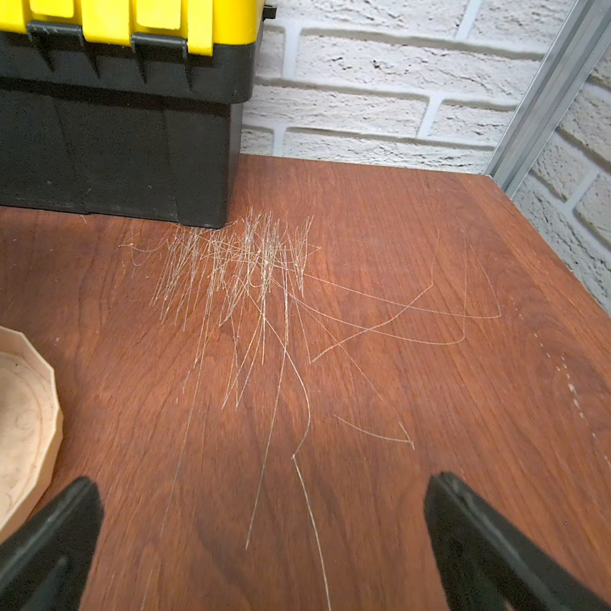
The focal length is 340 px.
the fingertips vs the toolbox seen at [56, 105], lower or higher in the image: lower
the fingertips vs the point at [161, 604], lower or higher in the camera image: higher
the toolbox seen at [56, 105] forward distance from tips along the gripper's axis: 18.3 cm
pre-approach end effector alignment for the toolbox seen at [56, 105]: 13.4 cm to the left, then 9.4 cm up
